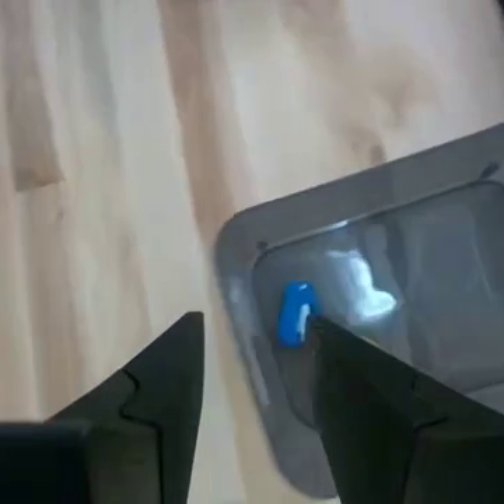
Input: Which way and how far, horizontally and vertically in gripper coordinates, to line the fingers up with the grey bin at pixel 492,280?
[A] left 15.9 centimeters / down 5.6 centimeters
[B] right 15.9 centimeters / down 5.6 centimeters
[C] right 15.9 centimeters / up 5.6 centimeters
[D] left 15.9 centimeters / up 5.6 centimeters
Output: B
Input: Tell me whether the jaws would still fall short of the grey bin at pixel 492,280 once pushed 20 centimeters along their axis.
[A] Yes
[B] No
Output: B
